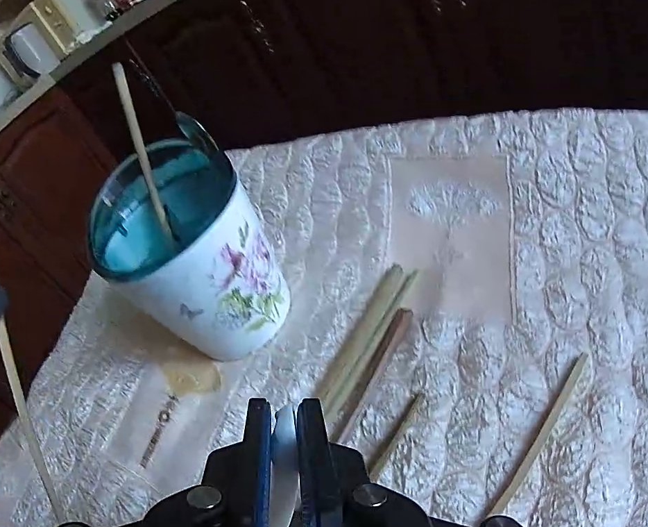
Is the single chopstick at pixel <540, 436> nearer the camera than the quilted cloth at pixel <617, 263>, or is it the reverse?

single chopstick

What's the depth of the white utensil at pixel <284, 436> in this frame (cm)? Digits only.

11.2

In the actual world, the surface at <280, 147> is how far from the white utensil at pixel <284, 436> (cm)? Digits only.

34.3

